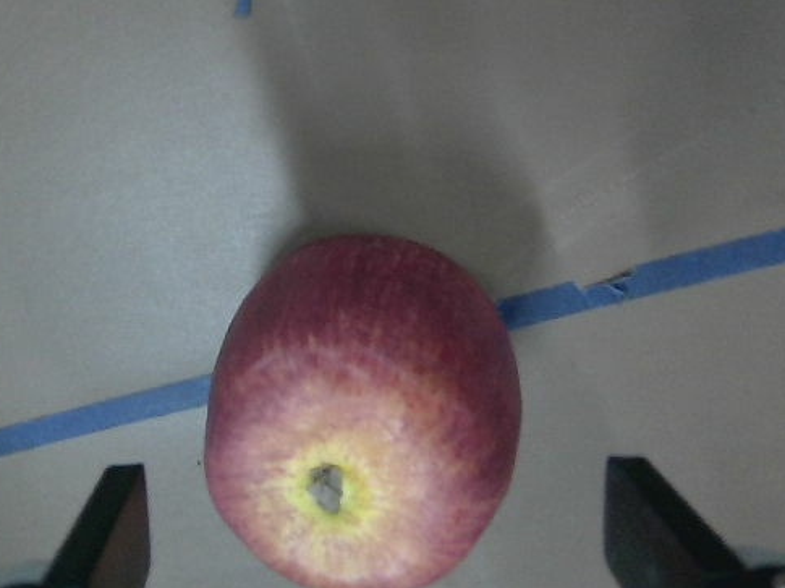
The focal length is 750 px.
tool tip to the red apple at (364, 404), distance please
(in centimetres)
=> Estimated at 1.9 centimetres.
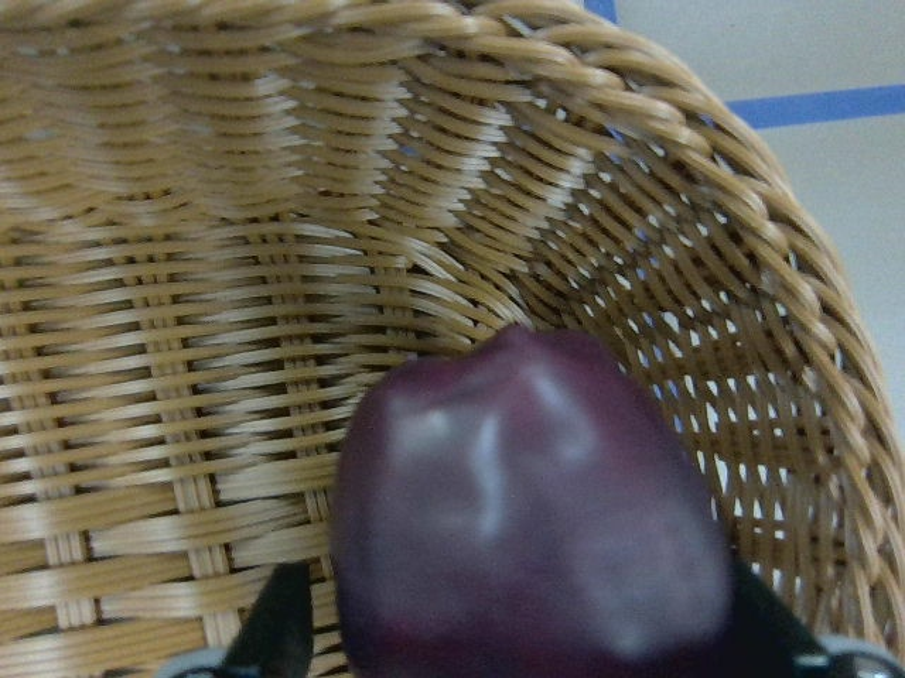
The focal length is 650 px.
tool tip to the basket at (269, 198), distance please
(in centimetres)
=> Estimated at 11.2 centimetres.
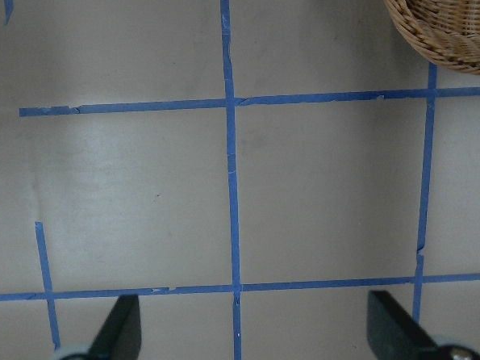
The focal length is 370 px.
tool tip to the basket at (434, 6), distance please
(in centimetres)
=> Estimated at 40.1 centimetres.
